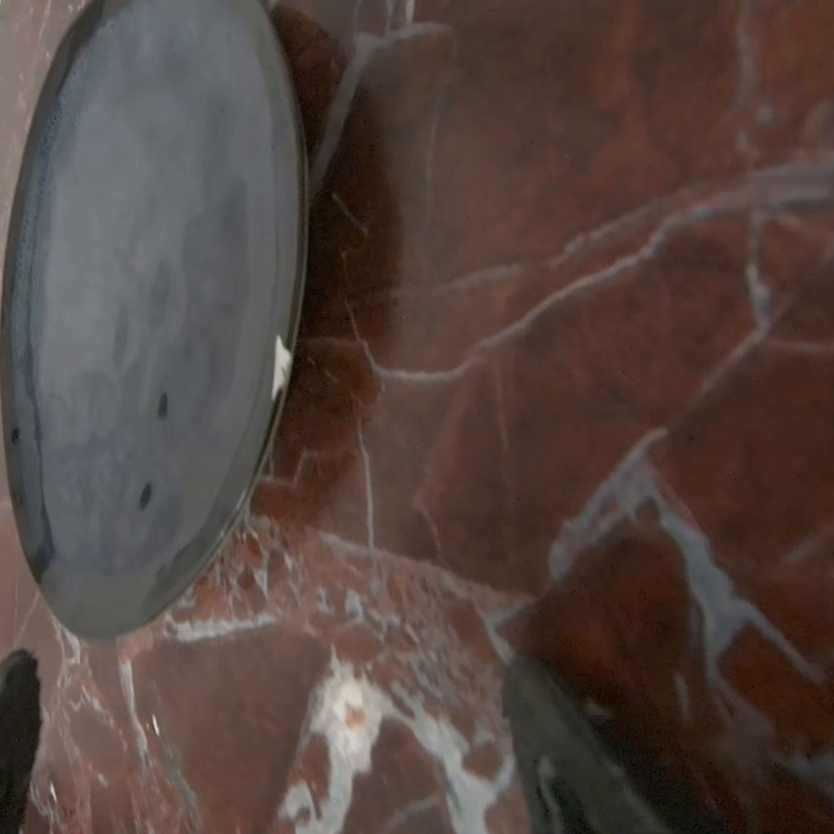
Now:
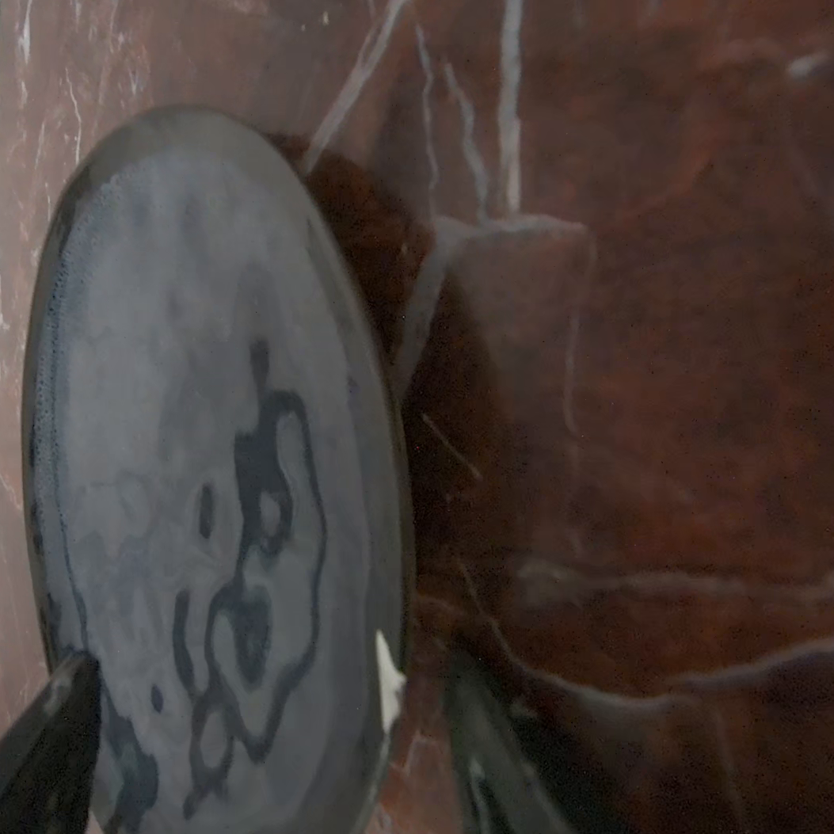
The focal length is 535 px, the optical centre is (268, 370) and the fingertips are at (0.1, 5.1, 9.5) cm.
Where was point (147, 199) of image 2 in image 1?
[136, 39]
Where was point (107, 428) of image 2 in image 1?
[81, 252]
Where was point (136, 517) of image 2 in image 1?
[101, 324]
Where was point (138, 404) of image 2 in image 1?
[110, 223]
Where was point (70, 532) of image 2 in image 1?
[38, 355]
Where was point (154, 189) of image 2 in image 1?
[143, 29]
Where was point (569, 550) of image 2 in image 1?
[419, 272]
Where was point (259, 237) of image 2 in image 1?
[223, 54]
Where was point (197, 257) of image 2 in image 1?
[173, 83]
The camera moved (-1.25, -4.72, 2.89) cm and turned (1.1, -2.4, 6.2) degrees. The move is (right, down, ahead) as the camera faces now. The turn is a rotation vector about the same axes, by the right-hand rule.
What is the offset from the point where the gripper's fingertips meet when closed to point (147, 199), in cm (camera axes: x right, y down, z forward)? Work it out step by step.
Match in image 1: (136, 39)
Lens distortion: small, but non-square pixels can throw off triangulation
Estimated depth ≈ 14.0 cm
Right of the camera ≈ -3.1 cm
Down from the camera ≈ -4.2 cm
From the fingertips = (right, down, depth) - fingertips = (-3.1, -4.2, 14.0) - (0.1, 5.1, 9.5) = (-3.2, -9.3, 4.5) cm
Is that point where the fingertips would close? no
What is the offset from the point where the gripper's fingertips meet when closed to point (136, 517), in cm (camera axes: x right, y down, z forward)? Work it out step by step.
Match in image 1: (101, 324)
Lens distortion: small, but non-square pixels can throw off triangulation
Estimated depth ≈ 16.1 cm
Right of the camera ≈ -4.0 cm
Down from the camera ≈ 4.1 cm
From the fingertips = (right, down, depth) - fingertips = (-4.0, 4.1, 16.1) - (0.1, 5.1, 9.5) = (-4.1, -1.0, 6.6) cm
Is that point where the fingertips would close? no
